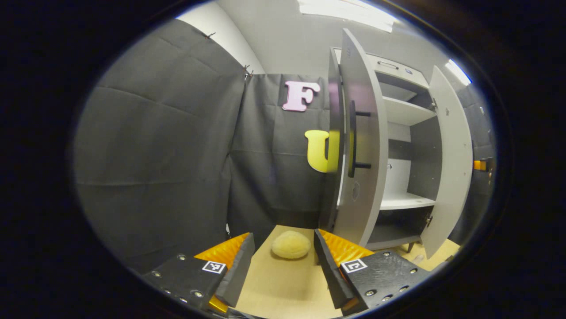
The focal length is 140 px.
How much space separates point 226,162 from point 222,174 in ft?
0.336

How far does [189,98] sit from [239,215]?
0.944 metres

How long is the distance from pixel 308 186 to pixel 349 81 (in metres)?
0.741

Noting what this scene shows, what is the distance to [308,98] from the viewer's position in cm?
101.9

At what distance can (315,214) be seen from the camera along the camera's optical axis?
90.5 cm

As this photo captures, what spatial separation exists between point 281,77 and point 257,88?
26.4 cm

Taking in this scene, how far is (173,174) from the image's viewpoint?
53.7cm

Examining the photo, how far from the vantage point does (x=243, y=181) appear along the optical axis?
3.135 feet

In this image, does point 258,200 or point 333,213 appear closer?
point 333,213

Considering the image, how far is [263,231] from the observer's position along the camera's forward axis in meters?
0.945

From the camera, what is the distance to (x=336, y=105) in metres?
0.463

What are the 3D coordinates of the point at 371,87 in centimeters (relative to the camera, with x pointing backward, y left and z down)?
(-18.0, -15.7, -15.0)

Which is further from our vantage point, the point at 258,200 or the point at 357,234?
the point at 258,200

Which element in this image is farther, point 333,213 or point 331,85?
point 331,85

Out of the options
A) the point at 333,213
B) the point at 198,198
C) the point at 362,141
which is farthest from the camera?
the point at 198,198

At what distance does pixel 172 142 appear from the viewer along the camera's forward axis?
1.737 feet

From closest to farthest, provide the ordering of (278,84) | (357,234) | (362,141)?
(357,234) < (362,141) < (278,84)

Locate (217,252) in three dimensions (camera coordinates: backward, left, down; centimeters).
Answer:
(-8.8, 5.6, 8.8)

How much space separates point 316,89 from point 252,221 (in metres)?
1.300

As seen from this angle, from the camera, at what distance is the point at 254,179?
952mm

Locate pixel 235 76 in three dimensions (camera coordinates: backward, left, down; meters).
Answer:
(-0.971, 0.405, -0.835)

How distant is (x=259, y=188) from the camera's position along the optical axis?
948 mm

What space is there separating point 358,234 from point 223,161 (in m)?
0.910
